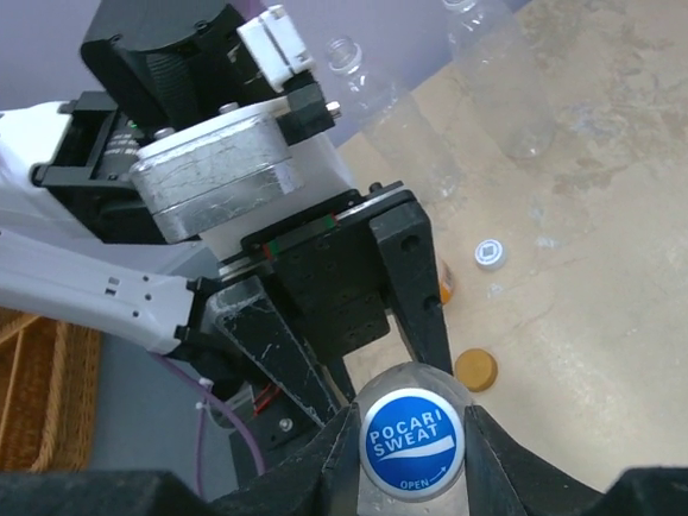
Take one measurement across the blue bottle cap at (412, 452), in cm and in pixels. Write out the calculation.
Actual size ≈ 2.6 cm
Edges: (412, 388), (412, 499)
Size in pixels = 499 - 388 = 111 px
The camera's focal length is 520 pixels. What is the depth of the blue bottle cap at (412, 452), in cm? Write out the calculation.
Depth = focal length * actual size / size in pixels = 520 * 2.6 / 111 = 12.2 cm
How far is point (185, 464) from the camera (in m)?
0.601
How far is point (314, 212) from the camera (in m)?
0.200
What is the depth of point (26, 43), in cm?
53.0
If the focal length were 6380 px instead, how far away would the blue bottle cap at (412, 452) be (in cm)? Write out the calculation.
Depth = focal length * actual size / size in pixels = 6380 * 2.6 / 111 = 149.4 cm
